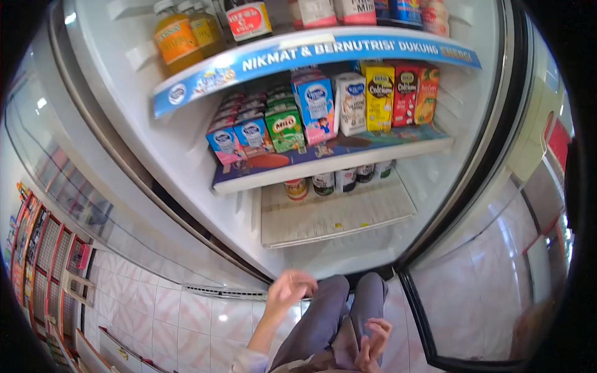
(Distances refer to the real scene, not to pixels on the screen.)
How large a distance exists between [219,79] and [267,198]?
48.7 centimetres

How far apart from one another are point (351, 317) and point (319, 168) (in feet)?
1.66

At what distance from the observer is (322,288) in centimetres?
55.0

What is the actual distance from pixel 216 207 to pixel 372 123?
0.32 m

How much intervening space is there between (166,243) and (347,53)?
1.508 ft

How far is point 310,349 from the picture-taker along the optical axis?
1.308ft

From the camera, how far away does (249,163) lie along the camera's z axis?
328mm

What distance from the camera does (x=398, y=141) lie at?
29.7 centimetres

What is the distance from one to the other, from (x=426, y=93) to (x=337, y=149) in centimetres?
21.3

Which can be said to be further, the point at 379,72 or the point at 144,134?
the point at 379,72

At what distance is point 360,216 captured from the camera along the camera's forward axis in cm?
51.6

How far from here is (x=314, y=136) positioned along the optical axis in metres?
0.32

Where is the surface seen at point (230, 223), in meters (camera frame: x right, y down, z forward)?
(-0.137, 0.074, 0.363)

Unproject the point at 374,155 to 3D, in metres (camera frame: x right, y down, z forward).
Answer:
(0.120, -0.048, 0.285)

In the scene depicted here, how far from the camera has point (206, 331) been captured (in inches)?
36.39

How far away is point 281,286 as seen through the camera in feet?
1.01

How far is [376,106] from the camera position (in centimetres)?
28.9

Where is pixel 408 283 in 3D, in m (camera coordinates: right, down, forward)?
(0.470, 0.407, 0.637)

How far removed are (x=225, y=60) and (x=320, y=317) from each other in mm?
617
